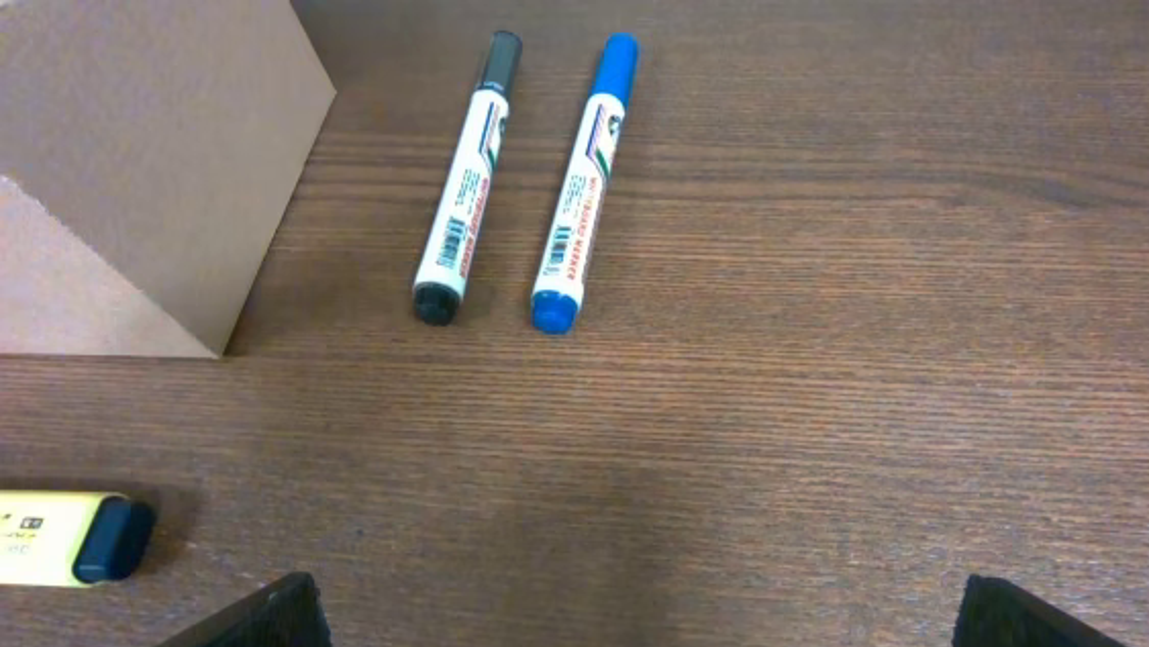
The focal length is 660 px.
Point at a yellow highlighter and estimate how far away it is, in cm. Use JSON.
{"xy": [74, 533], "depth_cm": 17.8}
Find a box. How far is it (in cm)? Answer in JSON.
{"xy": [166, 92], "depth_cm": 19.1}
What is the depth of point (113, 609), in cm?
18.1
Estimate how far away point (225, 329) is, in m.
0.222
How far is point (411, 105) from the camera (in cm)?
27.8
